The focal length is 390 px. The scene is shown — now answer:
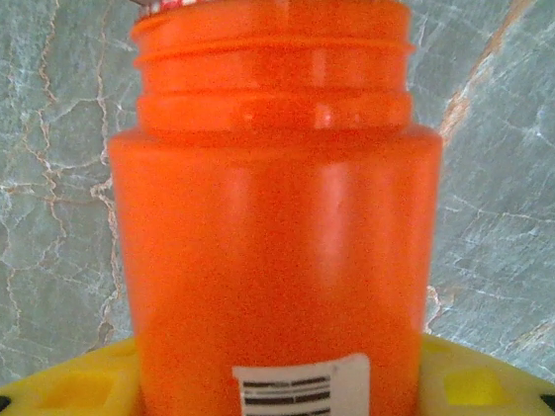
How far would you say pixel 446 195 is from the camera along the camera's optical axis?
12.2 centimetres

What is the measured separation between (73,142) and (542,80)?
13.5 cm

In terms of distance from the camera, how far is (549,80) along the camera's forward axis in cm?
10.6

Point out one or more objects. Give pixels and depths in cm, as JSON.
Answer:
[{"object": "bottle", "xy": [274, 245], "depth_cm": 4.8}]

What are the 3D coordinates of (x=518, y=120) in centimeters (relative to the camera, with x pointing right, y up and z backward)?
(7.0, 2.5, -11.1)

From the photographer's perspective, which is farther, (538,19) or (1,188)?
(1,188)

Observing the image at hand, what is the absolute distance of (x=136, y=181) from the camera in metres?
0.05

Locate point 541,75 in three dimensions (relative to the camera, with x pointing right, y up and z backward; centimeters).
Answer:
(7.2, 3.6, -10.5)

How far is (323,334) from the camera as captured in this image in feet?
0.17

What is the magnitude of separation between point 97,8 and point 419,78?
8.7cm

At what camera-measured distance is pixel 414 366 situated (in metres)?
0.06

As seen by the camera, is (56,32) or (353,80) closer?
(353,80)

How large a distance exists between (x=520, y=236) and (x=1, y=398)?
0.14 metres

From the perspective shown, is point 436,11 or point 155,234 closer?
point 155,234

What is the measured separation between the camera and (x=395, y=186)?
0.169ft

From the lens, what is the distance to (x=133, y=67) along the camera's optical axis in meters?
0.10

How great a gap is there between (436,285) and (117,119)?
0.12 metres

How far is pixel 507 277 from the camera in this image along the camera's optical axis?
136 millimetres
